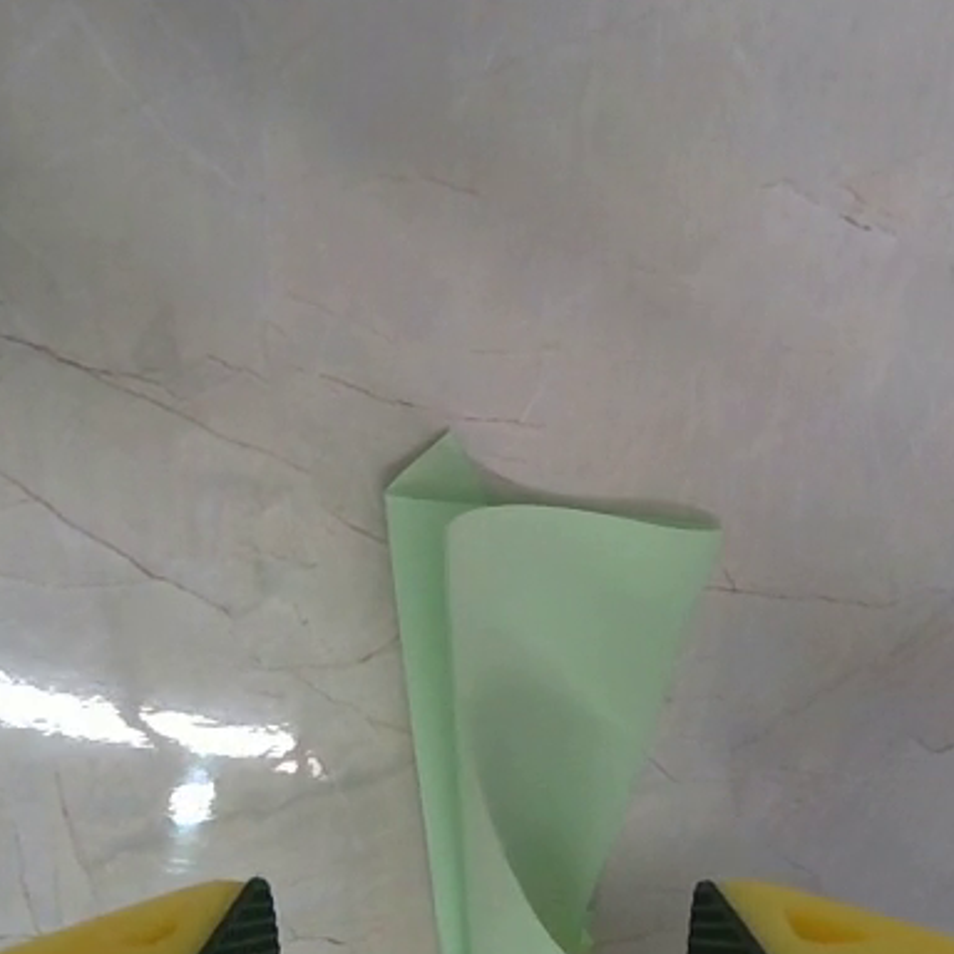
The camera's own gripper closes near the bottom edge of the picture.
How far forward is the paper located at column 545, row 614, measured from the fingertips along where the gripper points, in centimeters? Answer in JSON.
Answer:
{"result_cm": 10.3}
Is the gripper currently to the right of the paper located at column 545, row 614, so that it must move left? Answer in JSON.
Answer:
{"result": false}
